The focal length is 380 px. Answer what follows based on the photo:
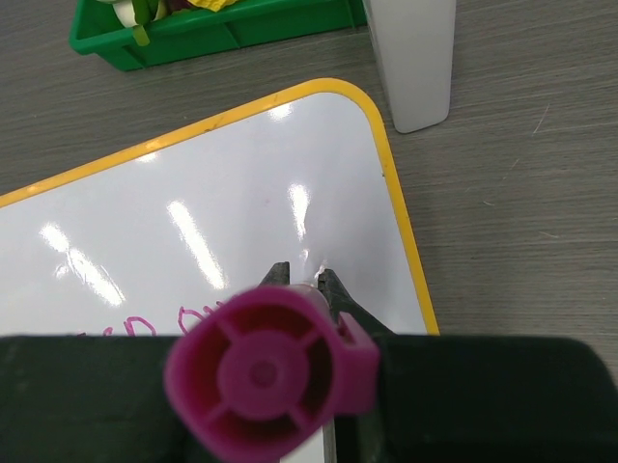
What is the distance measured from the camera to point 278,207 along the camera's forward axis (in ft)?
0.586

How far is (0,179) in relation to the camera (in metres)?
0.481

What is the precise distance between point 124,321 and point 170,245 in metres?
0.060

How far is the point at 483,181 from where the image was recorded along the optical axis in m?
0.299

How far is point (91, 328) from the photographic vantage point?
21.9cm

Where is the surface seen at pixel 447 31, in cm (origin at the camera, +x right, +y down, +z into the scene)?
(8.0, -11.7, 21.9)

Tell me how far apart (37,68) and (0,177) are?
0.521ft

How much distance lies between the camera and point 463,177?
30.4 centimetres

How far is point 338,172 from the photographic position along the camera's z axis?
0.169 meters

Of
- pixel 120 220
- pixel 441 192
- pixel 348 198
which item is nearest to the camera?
pixel 348 198

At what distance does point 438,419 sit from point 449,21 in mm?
238

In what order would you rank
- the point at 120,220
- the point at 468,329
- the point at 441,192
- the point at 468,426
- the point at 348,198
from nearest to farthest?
1. the point at 468,426
2. the point at 348,198
3. the point at 120,220
4. the point at 468,329
5. the point at 441,192

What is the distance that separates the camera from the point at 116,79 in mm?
458

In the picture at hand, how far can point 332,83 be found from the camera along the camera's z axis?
0.159m

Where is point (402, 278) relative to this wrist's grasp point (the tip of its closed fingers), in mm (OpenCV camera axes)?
(46, 5, 31)

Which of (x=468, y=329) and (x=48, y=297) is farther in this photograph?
(x=468, y=329)

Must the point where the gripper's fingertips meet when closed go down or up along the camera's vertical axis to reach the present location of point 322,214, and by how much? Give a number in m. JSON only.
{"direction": "up", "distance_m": 0.026}

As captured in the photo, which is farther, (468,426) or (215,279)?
(215,279)

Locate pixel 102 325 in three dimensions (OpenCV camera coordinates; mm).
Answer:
(-120, 55, 217)

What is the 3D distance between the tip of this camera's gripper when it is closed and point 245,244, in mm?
49

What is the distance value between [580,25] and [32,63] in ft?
2.117

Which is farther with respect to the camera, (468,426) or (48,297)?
(48,297)

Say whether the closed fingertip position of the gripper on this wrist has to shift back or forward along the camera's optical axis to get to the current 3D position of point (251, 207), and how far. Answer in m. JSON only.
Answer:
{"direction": "forward", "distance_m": 0.031}

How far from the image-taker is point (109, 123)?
445 mm

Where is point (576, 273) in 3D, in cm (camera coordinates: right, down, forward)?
(18.9, 3.0, 26.5)

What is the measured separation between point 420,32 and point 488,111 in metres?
0.127

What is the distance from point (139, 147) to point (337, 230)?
101 mm
